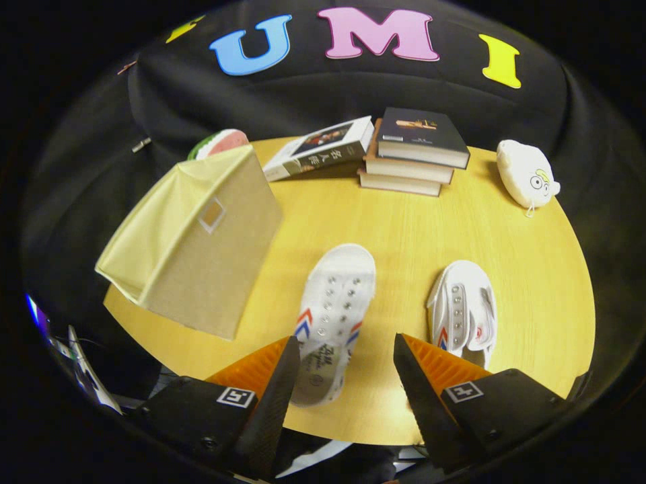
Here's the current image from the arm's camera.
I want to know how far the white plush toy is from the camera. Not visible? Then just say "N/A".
About 28.5 centimetres.
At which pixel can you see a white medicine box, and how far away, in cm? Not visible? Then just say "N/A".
N/A
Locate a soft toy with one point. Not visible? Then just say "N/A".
(221,143)
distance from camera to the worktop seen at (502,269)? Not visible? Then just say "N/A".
About 26.6 centimetres.
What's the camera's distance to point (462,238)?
About 32.2 centimetres.
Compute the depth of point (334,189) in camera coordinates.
About 45.5 centimetres.
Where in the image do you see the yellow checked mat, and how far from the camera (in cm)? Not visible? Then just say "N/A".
N/A
